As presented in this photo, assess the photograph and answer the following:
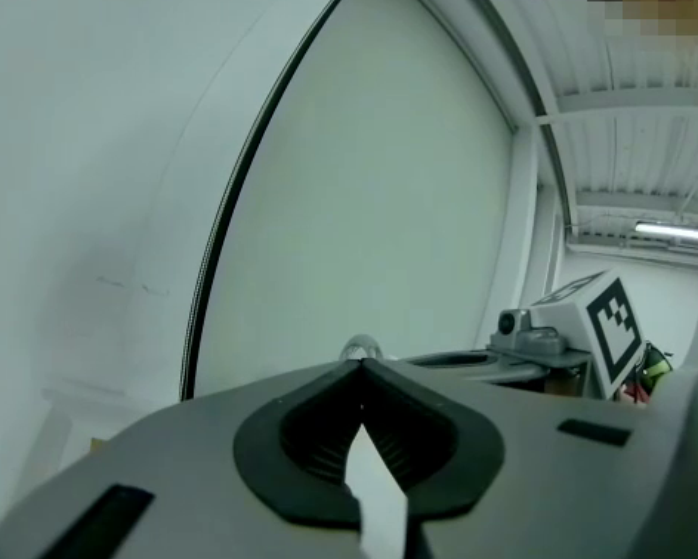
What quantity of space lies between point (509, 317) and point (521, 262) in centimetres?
144.8

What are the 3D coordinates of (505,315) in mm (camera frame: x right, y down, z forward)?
(123, 31, 154)

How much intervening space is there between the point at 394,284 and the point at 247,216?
50.7 cm

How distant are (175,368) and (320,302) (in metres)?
0.375

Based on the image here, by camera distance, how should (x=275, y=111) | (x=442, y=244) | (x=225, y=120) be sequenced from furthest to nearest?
(x=442, y=244) → (x=275, y=111) → (x=225, y=120)

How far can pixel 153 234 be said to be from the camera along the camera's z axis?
26.0 centimetres

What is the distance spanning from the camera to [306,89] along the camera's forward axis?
46.9 cm

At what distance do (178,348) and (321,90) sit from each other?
0.683 metres

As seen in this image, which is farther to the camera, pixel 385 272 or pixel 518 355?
pixel 385 272

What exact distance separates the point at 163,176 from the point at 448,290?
105.1 cm

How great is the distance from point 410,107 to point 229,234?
0.767m

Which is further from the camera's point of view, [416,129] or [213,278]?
[416,129]

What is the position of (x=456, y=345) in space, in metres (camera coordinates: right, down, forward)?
(0.578, 0.368, 1.126)

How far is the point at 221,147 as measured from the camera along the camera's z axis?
28.4 cm

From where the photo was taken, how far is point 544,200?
180.2cm

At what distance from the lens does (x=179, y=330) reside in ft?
0.992

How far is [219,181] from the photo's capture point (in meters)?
0.295

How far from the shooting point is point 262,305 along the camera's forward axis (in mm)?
523

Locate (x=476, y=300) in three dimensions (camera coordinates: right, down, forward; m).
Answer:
(0.747, 0.137, 1.197)

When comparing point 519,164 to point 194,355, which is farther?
point 519,164

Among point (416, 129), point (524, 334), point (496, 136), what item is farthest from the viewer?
point (496, 136)

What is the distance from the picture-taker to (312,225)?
1.835 feet

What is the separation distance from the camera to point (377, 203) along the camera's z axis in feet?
2.177
